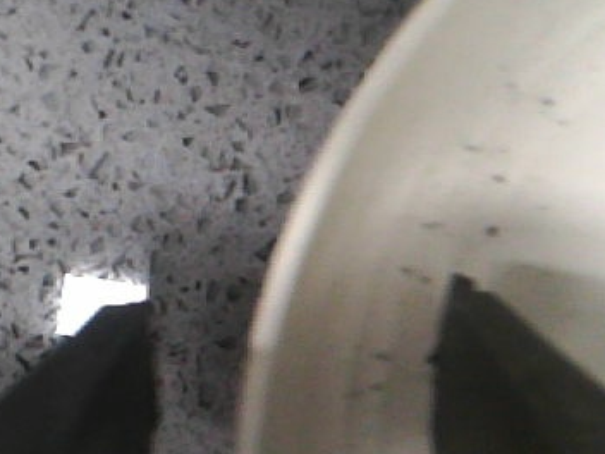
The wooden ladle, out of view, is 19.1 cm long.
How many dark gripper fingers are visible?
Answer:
Two dark gripper fingers are visible.
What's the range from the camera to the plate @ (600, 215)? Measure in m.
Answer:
0.129 m
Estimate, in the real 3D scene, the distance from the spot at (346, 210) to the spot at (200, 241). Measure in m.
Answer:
0.024 m
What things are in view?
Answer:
A whitish, curved-rimmed dish, a speckled grey surface and two dark gripper fingers are in view.
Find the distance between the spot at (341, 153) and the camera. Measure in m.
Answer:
0.127 m
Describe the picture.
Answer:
A blurry close-up shows part of a whitish dish with dark marks inside it, resting on a speckled grey surface, with dark gripper fingers at the bottom edge.
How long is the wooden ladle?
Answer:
19.1 cm
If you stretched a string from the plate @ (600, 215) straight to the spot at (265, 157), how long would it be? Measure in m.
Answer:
0.052 m
